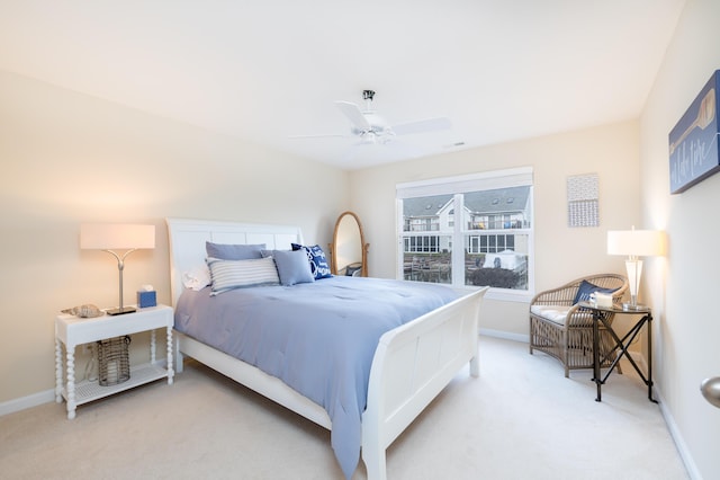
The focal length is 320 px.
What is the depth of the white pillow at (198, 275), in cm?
316.4
